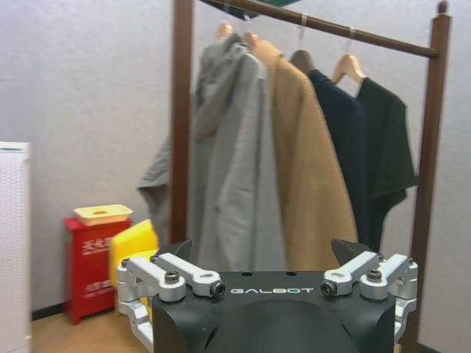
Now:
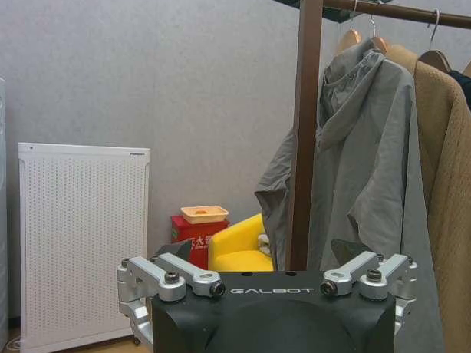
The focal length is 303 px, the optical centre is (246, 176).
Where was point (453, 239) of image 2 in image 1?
[304, 224]
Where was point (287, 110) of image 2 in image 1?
hidden
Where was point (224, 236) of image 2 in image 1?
[127, 237]
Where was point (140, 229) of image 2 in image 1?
[19, 236]
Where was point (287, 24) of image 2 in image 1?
hidden
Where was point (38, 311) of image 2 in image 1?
out of view
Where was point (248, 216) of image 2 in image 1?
hidden
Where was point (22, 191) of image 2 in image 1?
out of view
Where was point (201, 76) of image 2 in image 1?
[95, 63]
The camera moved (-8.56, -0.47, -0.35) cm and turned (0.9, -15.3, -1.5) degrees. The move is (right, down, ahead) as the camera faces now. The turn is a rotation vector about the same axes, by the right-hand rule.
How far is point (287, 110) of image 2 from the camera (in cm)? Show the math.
Same point in image 1: hidden, so can't triangulate
Depth ≈ 241.2 cm
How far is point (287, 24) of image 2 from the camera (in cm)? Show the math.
Same point in image 1: hidden, so can't triangulate
Depth ≈ 233.0 cm
